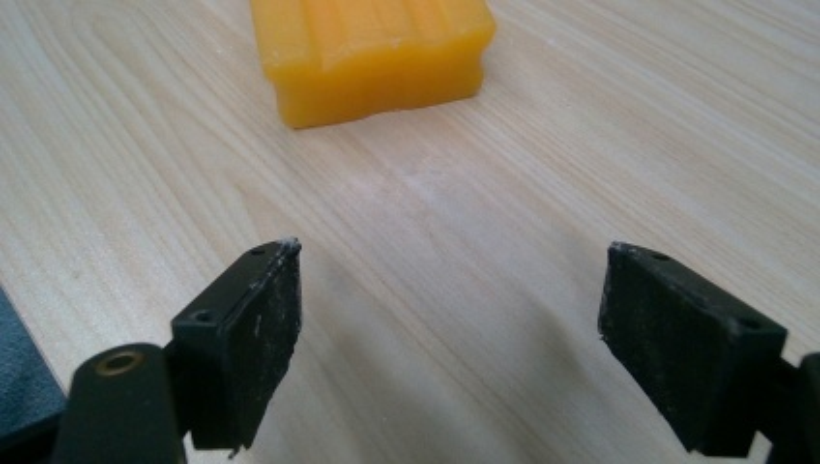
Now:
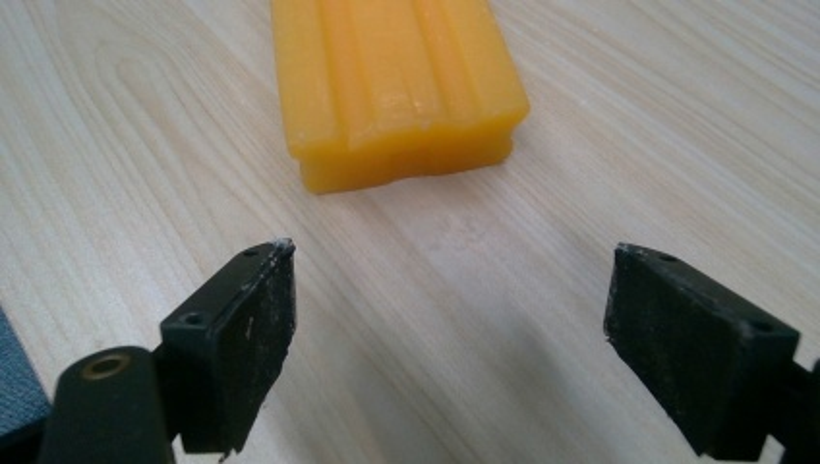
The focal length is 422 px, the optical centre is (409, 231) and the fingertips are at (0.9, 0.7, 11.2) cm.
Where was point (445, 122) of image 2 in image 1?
[415, 41]
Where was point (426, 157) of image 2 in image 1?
[399, 86]
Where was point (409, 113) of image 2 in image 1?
[378, 30]
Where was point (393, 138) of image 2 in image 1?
[365, 57]
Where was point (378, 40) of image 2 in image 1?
out of view
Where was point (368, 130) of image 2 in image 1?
[340, 50]
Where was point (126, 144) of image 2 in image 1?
[103, 91]
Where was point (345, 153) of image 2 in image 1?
[319, 75]
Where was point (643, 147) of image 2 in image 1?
[609, 78]
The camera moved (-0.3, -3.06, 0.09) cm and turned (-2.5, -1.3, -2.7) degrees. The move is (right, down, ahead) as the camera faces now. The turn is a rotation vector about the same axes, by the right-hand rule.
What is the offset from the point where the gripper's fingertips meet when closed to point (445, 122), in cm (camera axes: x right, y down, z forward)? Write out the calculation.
Match in image 1: (415, 41)
Lens distortion: small
Without the rotation = (415, 41) rotated by (2.5, 1.3, 2.7) degrees = (434, 19)
Shift in y = 19 - 122 = -103 px
Pixels from centre = 19 - 231 = -212 px
Depth = (focal length * move down - pixels from centre * move ahead) / shift = (422 * (-3.06) - (-212) * 0.09) / (-103) = (-1291.32 - (-19.08)) / (-103) = -1272.24 / (-103) = 12.4 cm
Right of the camera = (x - centre x) * depth / focal length = (445 - 409) * 12.4 / 422 = 1.1 cm
Down from the camera = (y - centre y) * depth / focal length = (122 - 231) * 12.4 / 422 = -3.2 cm
From the fingertips = (right, down, depth) - fingertips = (1.1, -3.2, 12.4) - (0.9, 0.7, 11.2) = (0.2, -3.9, 1.2) cm
Between the fingers? no
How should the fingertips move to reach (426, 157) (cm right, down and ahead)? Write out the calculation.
Match in image 1: (399, 86)
Lens distortion: small
Without the rotation = (399, 86) rotated by (2.5, 1.3, 2.7) degrees = (416, 65)
Shift in y = 65 - 157 = -92 px
Pixels from centre = 65 - 231 = -166 px
Depth = (focal length * move down - pixels from centre * move ahead) / shift = (422 * (-3.06) - (-166) * 0.09) / (-92) = (-1291.32 - (-14.94)) / (-92) = -1276.38 / (-92) = 13.9 cm
Right of the camera = (x - centre x) * depth / focal length = (426 - 409) * 13.9 / 422 = 0.6 cm
Down from the camera = (y - centre y) * depth / focal length = (157 - 231) * 13.9 / 422 = -2.4 cm
From the fingertips = (right, down, depth) - fingertips = (0.6, -2.4, 13.9) - (0.9, 0.7, 11.2) = (-0.3, -3.1, 2.7) cm
Between the fingers? no
